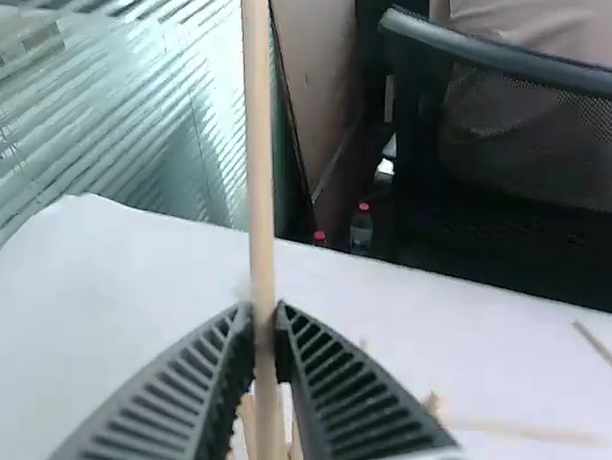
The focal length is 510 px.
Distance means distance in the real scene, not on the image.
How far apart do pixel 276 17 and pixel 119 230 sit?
64.1 centimetres

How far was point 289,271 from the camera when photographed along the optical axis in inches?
17.88

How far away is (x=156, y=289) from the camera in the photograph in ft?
1.443

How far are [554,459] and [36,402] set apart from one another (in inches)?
14.75

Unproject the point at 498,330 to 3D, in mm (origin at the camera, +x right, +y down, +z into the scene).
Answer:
(155, 81, 429)

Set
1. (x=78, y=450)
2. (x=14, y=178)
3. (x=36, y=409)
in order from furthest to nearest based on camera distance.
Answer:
(x=14, y=178) → (x=36, y=409) → (x=78, y=450)

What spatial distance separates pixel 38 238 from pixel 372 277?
0.319m

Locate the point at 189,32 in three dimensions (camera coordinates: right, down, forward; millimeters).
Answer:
(-180, -305, 770)

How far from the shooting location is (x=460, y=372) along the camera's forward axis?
0.406m

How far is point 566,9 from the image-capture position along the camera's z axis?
0.578 m

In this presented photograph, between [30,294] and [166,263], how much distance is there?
117 mm

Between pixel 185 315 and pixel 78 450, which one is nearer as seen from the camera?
pixel 78 450

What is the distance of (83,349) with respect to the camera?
0.405 meters

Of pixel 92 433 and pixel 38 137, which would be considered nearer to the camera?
pixel 92 433

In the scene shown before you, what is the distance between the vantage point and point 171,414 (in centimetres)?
9.2

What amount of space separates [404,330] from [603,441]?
154mm

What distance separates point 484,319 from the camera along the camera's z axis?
43.4cm

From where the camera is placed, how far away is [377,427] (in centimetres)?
9.3

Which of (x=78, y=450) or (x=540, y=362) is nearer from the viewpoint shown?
(x=78, y=450)

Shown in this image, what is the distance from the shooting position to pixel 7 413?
1.225 ft

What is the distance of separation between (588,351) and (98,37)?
1.990ft

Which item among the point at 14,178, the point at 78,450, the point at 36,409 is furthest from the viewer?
the point at 14,178

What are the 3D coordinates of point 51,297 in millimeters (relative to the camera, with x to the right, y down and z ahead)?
(-219, 58, 432)
